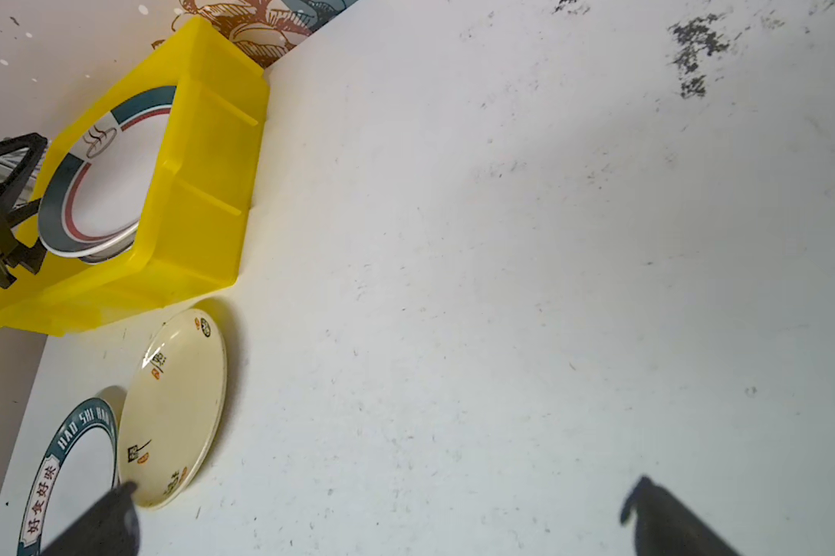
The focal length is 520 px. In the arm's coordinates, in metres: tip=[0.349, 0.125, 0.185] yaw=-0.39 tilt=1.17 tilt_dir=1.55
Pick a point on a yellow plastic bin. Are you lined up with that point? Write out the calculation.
Yellow plastic bin: at (182, 261)
Spot straight below the gripper: (659, 538)
Offset right in the picture ≈ -0.300 m
Offset up in the picture ≈ 0.193 m
Picture right, in the arm's axes = (cos(yaw), sin(yaw)) = (cos(-0.39), sin(-0.39)) = (0.925, -0.380)
Picture up, in the arm's axes = (-sin(yaw), cos(yaw)) = (0.380, 0.925)
Move = offset right × picture right + offset up × picture up = -0.300 × (0.925, -0.380) + 0.193 × (0.380, 0.925) = (-0.204, 0.293) m
Goal = tip + move = (0.349, 0.125) + (-0.204, 0.293) = (0.145, 0.418) m
Length of the move = √((-0.204)² + 0.293²) = 0.357 m
Lined up (within 0.02 m)? 0.357 ≥ 0.02, so no
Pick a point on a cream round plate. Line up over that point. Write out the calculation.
Cream round plate: at (177, 392)
Spot straight below the gripper: (659, 538)
Offset right in the picture ≈ -0.371 m
Offset up in the picture ≈ 0.116 m
Picture right, in the arm's axes = (cos(yaw), sin(yaw)) = (cos(-0.39), sin(-0.39)) = (0.925, -0.380)
Picture up, in the arm's axes = (-sin(yaw), cos(yaw)) = (0.380, 0.925)
Move = offset right × picture right + offset up × picture up = -0.371 × (0.925, -0.380) + 0.116 × (0.380, 0.925) = (-0.299, 0.248) m
Goal = tip + move = (0.349, 0.125) + (-0.299, 0.248) = (0.050, 0.373) m
Length of the move = √((-0.299)² + 0.248²) = 0.388 m
Lined up before moving (within 0.02 m)? 0.388 ≥ 0.02, so no
